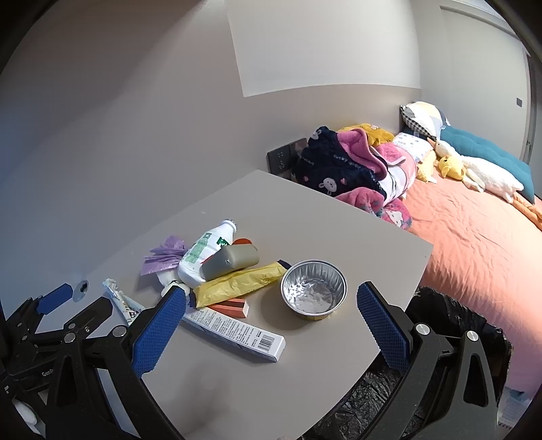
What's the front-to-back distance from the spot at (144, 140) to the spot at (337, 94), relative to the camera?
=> 33.2 cm.
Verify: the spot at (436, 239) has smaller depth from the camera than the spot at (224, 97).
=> No.
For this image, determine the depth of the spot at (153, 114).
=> 33.7 cm.
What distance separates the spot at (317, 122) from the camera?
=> 68.0 cm.
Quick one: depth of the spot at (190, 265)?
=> 29.8 cm.
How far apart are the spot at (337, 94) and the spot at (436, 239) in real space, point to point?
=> 69.9 cm.
